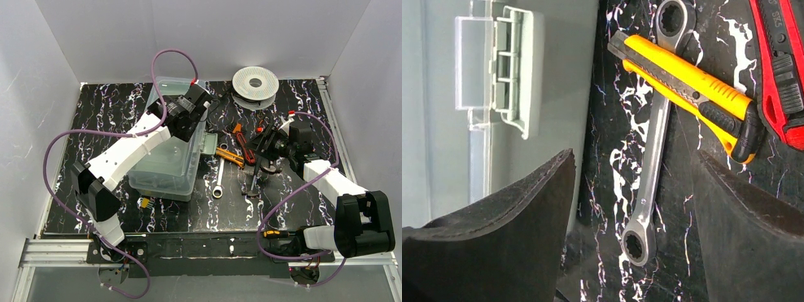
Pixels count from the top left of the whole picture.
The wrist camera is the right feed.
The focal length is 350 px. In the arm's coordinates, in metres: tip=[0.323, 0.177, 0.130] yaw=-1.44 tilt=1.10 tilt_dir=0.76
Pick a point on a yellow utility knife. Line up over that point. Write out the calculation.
Yellow utility knife: at (689, 95)
Spot straight below the gripper: (748, 131)
Gap right in the picture ~ -0.045 m
Gap up in the picture ~ 0.022 m
Picture right, in the arm's axes = (cos(yaw), sin(yaw)) = (cos(-1.44), sin(-1.44)) = (0.130, -0.991)
Picture up, in the arm's axes = (-sin(yaw), cos(yaw)) = (0.991, 0.130)
Move = gap right * picture right + gap up * picture up = -0.045 * (0.130, -0.991) + 0.022 * (0.991, 0.130) = (0.016, 0.047) m
Goal = tip + move = (0.323, 0.177) + (0.016, 0.047) = (0.339, 0.224) m
Distance to move = sqrt(0.016**2 + 0.047**2) = 0.050 m
Already lined up (within 0.02 m)? 0.050 >= 0.02, so no
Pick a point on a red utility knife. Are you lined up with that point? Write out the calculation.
Red utility knife: at (782, 34)
Spot straight below the gripper: (748, 131)
Gap right in the picture ~ 0.020 m
Gap up in the picture ~ 0.057 m
Picture right, in the arm's axes = (cos(yaw), sin(yaw)) = (cos(-1.44), sin(-1.44)) = (0.130, -0.991)
Picture up, in the arm's axes = (-sin(yaw), cos(yaw)) = (0.991, 0.130)
Move = gap right * picture right + gap up * picture up = 0.020 * (0.130, -0.991) + 0.057 * (0.991, 0.130) = (0.059, -0.012) m
Goal = tip + move = (0.323, 0.177) + (0.059, -0.012) = (0.382, 0.165) m
Distance to move = sqrt(0.059**2 + (-0.012)**2) = 0.060 m
Lined up (within 0.02 m)? 0.060 >= 0.02, so no
